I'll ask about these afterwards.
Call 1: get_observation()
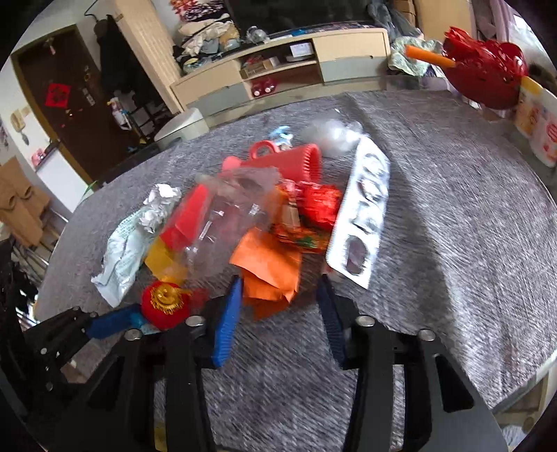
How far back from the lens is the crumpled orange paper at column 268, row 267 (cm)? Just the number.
11.0
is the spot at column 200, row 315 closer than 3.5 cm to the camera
nope
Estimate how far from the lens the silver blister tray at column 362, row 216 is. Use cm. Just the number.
12.3
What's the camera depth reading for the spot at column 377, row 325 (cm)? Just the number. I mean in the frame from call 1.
7.1
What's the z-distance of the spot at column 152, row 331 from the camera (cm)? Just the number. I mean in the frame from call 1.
13.9
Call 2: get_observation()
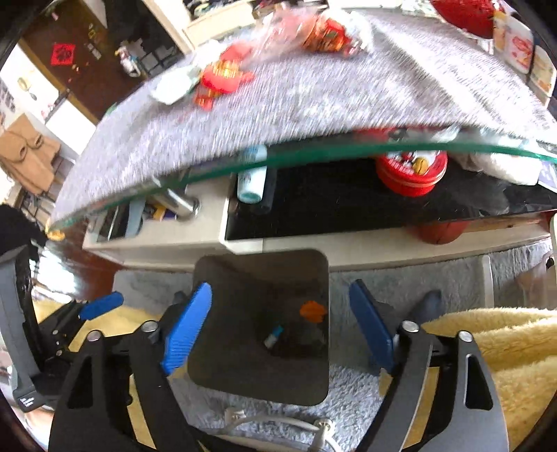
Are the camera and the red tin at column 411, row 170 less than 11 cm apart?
nope
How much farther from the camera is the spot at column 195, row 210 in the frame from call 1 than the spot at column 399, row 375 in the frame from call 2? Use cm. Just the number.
12.4
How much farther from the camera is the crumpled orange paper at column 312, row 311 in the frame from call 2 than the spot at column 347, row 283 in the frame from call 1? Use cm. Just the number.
10.5
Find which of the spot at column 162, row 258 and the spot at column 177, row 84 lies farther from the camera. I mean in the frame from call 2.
spot at column 162, row 258
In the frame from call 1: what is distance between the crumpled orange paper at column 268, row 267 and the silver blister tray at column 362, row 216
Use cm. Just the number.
6.4
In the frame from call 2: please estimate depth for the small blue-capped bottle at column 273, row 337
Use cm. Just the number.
22.8
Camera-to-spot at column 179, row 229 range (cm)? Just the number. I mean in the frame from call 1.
14.7
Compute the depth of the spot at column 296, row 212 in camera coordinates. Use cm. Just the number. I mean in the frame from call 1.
11.8
